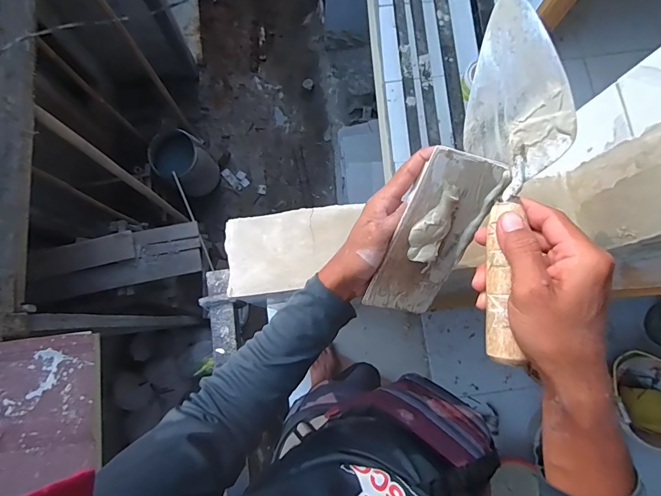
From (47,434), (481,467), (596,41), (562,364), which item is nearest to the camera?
(562,364)

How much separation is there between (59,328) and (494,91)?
6.692ft

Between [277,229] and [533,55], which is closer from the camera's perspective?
[533,55]

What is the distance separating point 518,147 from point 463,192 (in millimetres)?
61

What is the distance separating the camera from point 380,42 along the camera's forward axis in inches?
73.91

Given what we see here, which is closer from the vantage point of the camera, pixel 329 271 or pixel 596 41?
pixel 329 271

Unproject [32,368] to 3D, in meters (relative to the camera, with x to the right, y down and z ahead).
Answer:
(-0.949, 0.384, 1.206)

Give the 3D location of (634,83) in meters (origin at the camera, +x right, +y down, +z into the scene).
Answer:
(0.358, -0.195, 0.475)

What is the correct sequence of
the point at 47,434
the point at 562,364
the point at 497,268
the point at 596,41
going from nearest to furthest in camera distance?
1. the point at 562,364
2. the point at 497,268
3. the point at 47,434
4. the point at 596,41

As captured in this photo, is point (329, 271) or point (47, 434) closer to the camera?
point (329, 271)

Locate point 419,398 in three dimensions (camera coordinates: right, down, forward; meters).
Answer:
(0.131, 0.223, 0.591)

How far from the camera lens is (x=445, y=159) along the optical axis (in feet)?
1.129

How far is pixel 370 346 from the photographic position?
1.468m

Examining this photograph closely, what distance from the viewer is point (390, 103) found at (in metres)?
1.774

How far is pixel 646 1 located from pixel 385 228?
80.65 inches

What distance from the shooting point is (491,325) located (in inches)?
12.76

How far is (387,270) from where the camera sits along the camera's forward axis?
0.396 m

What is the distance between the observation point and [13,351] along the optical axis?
1208 millimetres

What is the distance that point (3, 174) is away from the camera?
1516mm

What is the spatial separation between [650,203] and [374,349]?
1.162m

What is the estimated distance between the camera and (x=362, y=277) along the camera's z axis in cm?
39.4

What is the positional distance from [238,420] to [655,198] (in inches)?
18.41

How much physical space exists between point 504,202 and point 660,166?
175 millimetres
